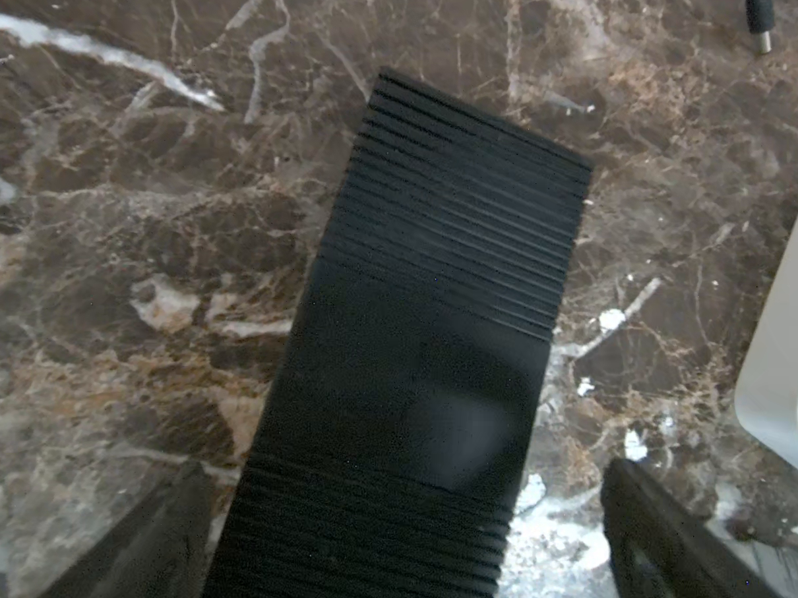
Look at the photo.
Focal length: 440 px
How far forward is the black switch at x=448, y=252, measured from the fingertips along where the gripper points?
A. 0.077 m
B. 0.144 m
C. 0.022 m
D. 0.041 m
D.
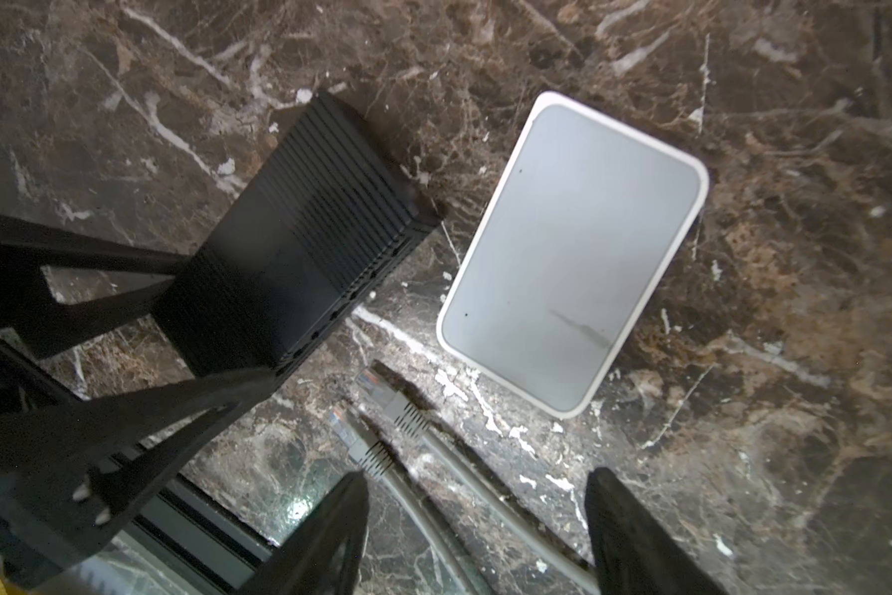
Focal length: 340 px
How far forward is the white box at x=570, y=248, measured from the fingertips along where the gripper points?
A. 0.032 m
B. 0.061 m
B.
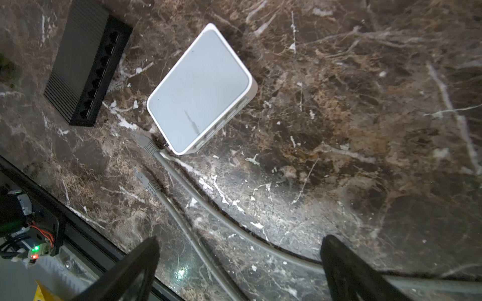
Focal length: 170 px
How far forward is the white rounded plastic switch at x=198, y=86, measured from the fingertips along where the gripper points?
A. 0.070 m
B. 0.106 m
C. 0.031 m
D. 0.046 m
B.
